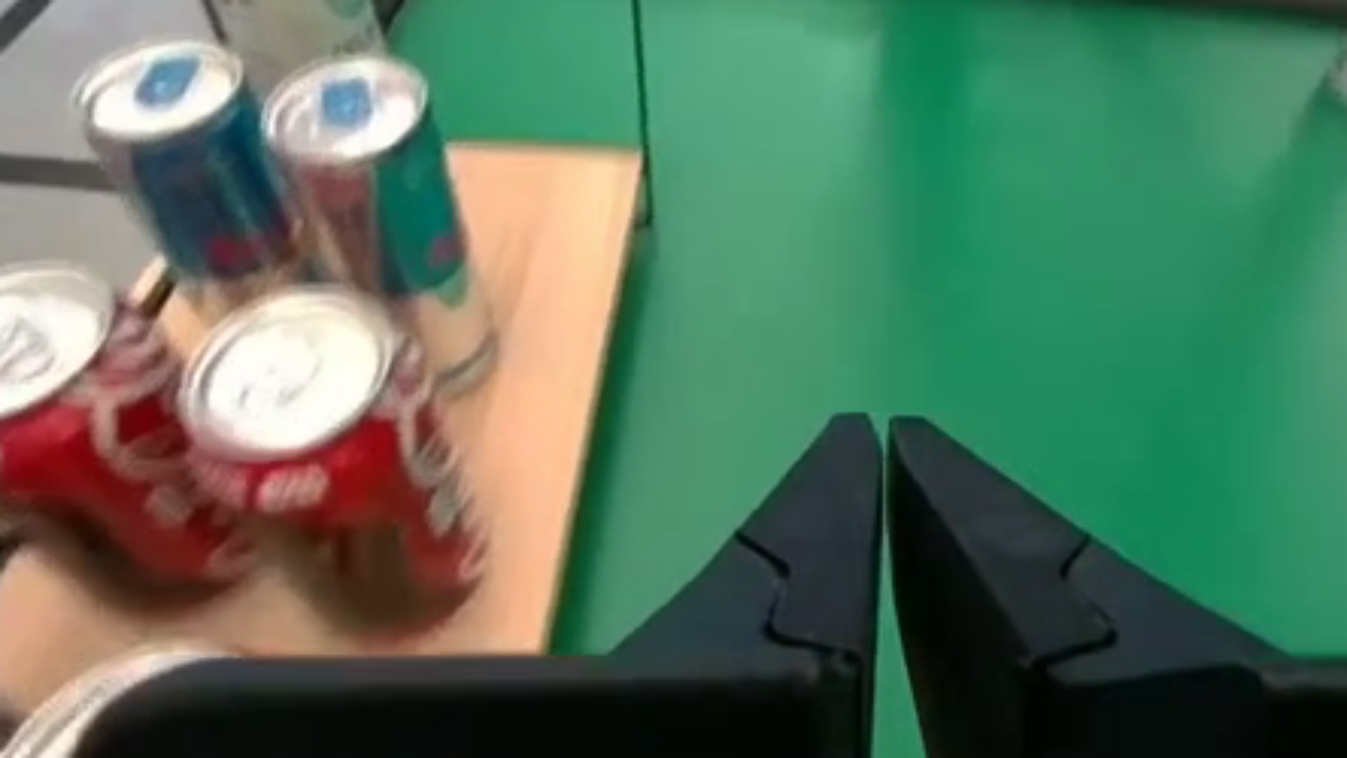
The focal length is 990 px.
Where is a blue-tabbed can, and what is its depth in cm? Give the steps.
Pixel: (350, 125)
Endpoints: (312, 248), (457, 204)
Span in pixels = sqrt((457 - 312)^2 + (248 - 204)^2) = 152 px
Real span: about 5.1 cm
Distance from the camera = focal length * real span / span in pixels = 990 * 5.1 / 152 = 33.2 cm
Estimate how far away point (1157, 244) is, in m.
0.557
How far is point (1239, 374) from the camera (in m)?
0.493
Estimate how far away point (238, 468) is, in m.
0.259
